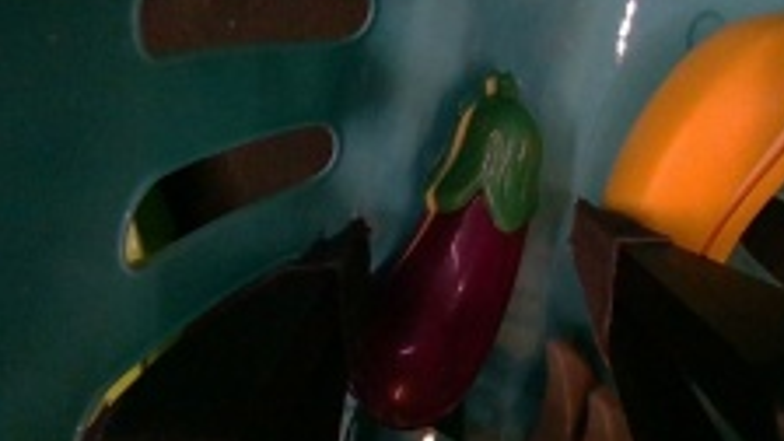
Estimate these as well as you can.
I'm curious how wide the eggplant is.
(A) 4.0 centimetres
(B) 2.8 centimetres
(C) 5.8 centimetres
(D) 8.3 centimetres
B
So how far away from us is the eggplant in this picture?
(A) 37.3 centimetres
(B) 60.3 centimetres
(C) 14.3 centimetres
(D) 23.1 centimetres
C
